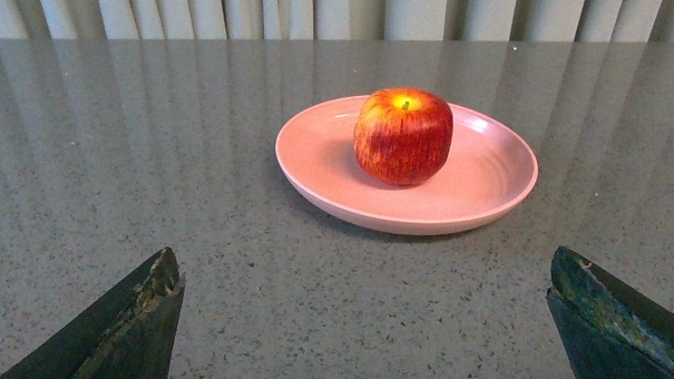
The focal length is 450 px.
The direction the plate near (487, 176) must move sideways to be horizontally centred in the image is left.
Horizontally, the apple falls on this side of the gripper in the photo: right
